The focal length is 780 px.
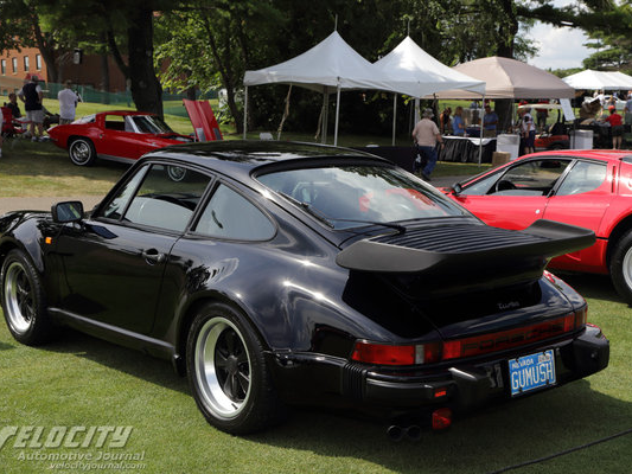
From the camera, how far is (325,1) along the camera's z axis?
81.2ft

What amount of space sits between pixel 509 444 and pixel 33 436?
2392 millimetres

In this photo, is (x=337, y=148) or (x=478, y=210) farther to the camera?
(x=478, y=210)

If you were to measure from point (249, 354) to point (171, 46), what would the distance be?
1549 inches

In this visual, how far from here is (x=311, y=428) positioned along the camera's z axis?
4.04 m

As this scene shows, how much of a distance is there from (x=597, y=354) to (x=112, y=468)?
241 centimetres

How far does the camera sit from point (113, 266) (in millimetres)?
4640

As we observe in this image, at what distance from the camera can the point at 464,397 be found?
333 cm

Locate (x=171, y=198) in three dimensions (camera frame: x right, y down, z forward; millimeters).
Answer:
(-866, -231, 4650)

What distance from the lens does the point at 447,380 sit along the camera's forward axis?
3334 millimetres

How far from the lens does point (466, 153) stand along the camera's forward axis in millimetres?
24142

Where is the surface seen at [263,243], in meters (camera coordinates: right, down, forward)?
(-0.26, 0.03, 3.92)

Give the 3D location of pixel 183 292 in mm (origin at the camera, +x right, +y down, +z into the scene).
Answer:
(-700, 291, 4097)

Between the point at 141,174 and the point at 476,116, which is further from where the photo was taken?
the point at 476,116

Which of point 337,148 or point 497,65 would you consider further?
point 497,65

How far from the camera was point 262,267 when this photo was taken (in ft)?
12.4

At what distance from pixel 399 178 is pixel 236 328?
151 cm

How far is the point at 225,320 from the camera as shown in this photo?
151 inches

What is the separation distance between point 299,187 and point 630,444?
2.12 m

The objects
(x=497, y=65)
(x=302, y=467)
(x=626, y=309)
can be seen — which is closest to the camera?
(x=302, y=467)

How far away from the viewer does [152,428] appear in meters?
4.06

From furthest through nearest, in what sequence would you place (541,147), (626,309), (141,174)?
(541,147)
(626,309)
(141,174)

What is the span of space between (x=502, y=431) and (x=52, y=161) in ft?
56.6
